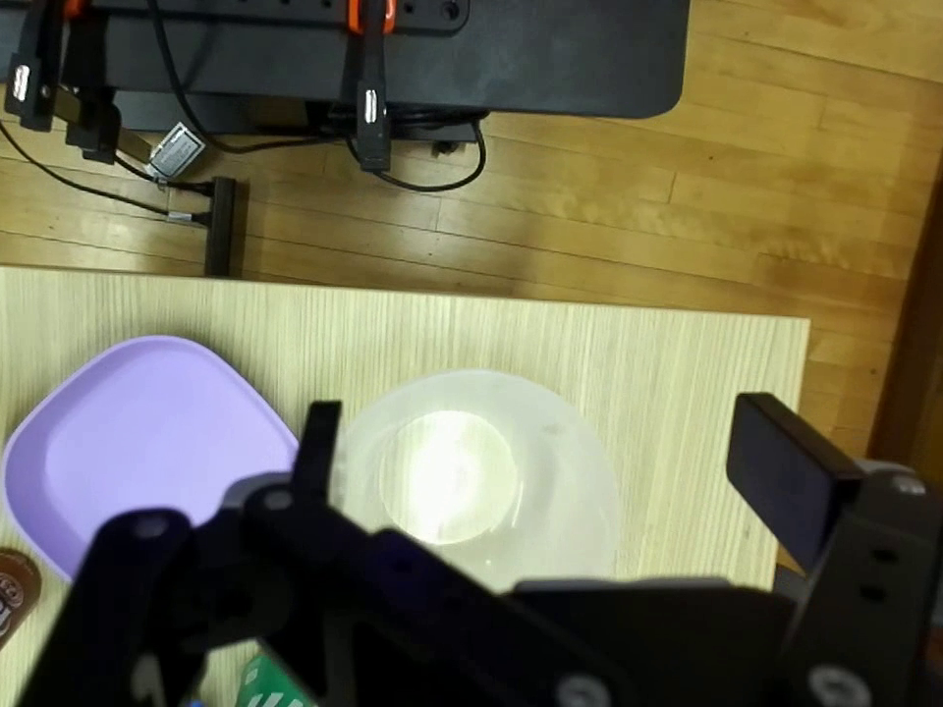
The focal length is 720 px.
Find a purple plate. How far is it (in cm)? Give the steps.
Pixel: (154, 428)
Edges: (16, 524), (244, 380)
Size in pixels = √((244 - 16)² + (524 - 380)²) = 270 px
Physical size ≈ 18.3 cm
Distance = focal length · physical size / size in pixels = 720 · 18.3 / 270 = 48.8 cm
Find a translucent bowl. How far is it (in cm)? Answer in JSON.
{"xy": [472, 467], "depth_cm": 54.1}
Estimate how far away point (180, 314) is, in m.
0.50
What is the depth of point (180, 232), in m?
1.21
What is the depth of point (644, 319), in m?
0.54
